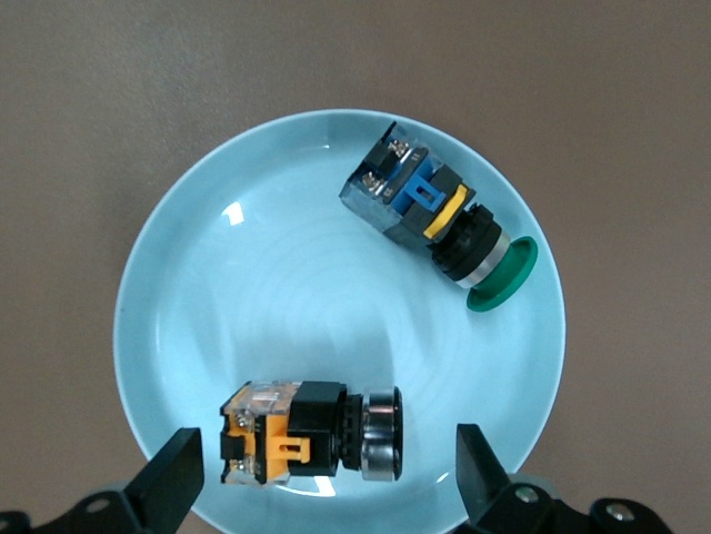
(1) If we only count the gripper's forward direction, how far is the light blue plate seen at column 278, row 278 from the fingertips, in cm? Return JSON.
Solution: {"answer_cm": 3.0}
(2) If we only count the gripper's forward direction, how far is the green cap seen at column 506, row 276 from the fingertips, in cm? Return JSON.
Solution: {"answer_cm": 1.4}
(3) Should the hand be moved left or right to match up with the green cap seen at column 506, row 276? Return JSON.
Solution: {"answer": "right"}
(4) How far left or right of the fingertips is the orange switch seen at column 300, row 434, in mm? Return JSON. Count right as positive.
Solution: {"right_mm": -11}
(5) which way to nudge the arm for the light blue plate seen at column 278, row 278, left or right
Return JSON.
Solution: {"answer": "left"}
